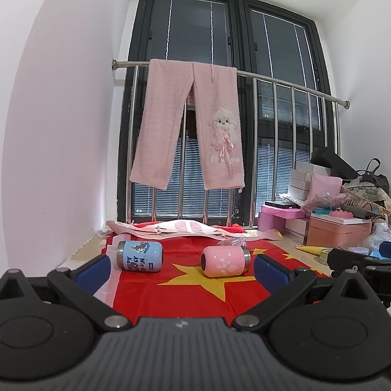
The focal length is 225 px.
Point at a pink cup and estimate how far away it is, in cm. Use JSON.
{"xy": [225, 261], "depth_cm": 50.5}
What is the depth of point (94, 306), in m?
0.066
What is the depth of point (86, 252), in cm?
66.8
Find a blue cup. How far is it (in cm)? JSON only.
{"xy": [139, 256], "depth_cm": 52.1}
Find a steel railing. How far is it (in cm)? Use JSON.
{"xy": [293, 110], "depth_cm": 107.4}
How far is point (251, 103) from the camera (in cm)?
109.4
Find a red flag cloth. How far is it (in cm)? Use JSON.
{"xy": [184, 289], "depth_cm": 45.9}
